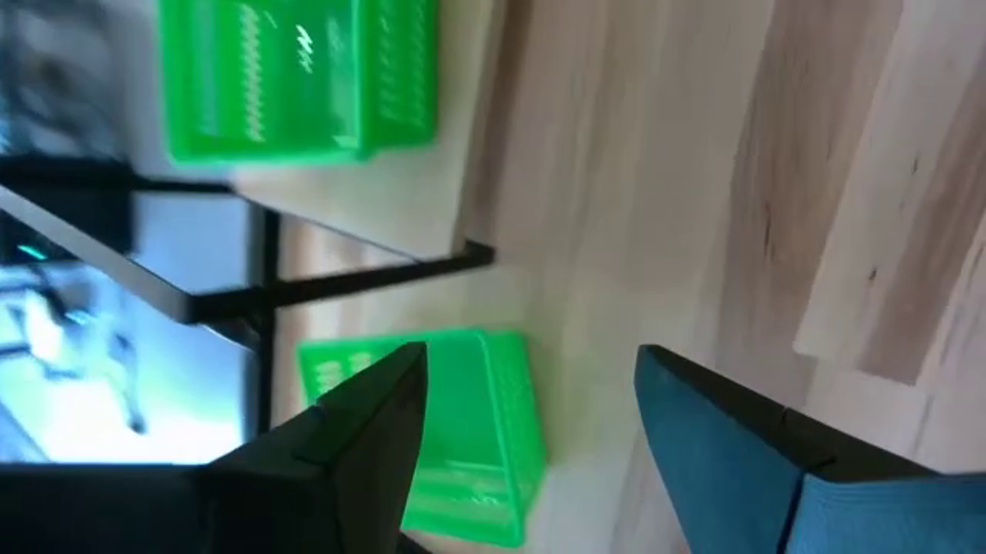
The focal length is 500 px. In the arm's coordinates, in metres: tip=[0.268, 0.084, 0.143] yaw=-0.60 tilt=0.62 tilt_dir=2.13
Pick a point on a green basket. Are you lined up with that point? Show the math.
Green basket: pixel (302, 76)
Spot straight below the gripper: (698, 290)
Gap right in the image ~ -0.220 m
Gap up in the image ~ 0.121 m
Image right, in the arm's axes = (cos(yaw), sin(yaw)) = (cos(-0.60), sin(-0.60)) = (0.825, -0.565)
Image up, in the arm's axes = (-sin(yaw), cos(yaw)) = (0.565, 0.825)
Move = gap right * image right + gap up * image up = -0.220 * (0.825, -0.565) + 0.121 * (0.565, 0.825) = (-0.113, 0.224) m
New position = tip + move = (0.268, 0.084) + (-0.113, 0.224) = (0.155, 0.308) m
Distance to move = sqrt((-0.113)**2 + 0.224**2) = 0.251 m
Lined up (within 0.02 m)? 0.251 >= 0.02, so no
